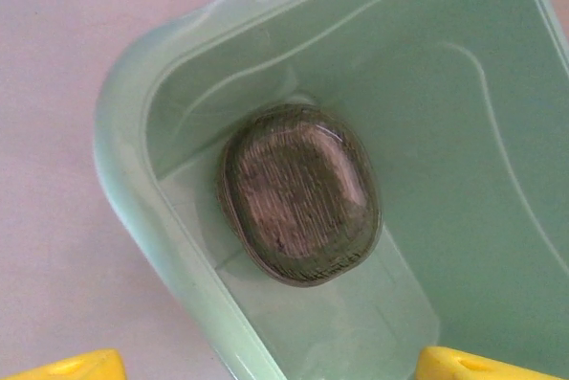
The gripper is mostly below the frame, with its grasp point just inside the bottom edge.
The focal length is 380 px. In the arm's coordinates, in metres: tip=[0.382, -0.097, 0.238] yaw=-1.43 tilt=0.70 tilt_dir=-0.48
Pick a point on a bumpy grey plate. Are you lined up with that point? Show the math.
Bumpy grey plate: pixel (297, 193)
Spot straight below the gripper: (237, 350)
Gap right in the picture ≈ 0.115 m
Gap up in the picture ≈ 0.085 m
Picture right, in the arm's axes = (cos(yaw), sin(yaw)) = (cos(-1.43), sin(-1.43)) = (0.140, -0.990)
Picture up, in the arm's axes = (-sin(yaw), cos(yaw)) = (0.990, 0.140)
Move = gap right × picture right + gap up × picture up = 0.115 × (0.140, -0.990) + 0.085 × (0.990, 0.140) = (0.100, -0.102) m
Goal = tip + move = (0.382, -0.097) + (0.100, -0.102) = (0.482, -0.199) m
Length of the move = √(0.100² + (-0.102)²) = 0.143 m
Lined up (within 0.02 m)? 0.143 ≥ 0.02, so no
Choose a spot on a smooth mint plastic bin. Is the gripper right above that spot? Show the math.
Smooth mint plastic bin: pixel (450, 88)
Spot straight below the gripper: (237, 350)
Gap right in the picture ≈ 0.186 m
Gap up in the picture ≈ 0.148 m
Picture right, in the arm's axes = (cos(yaw), sin(yaw)) = (cos(-1.43), sin(-1.43)) = (0.140, -0.990)
Picture up, in the arm's axes = (-sin(yaw), cos(yaw)) = (0.990, 0.140)
Move = gap right × picture right + gap up × picture up = 0.186 × (0.140, -0.990) + 0.148 × (0.990, 0.140) = (0.173, -0.163) m
Goal = tip + move = (0.382, -0.097) + (0.173, -0.163) = (0.555, -0.260) m
Length of the move = √(0.173² + (-0.163)²) = 0.238 m
Lined up (within 0.02 m)? 0.238 ≥ 0.02, so no
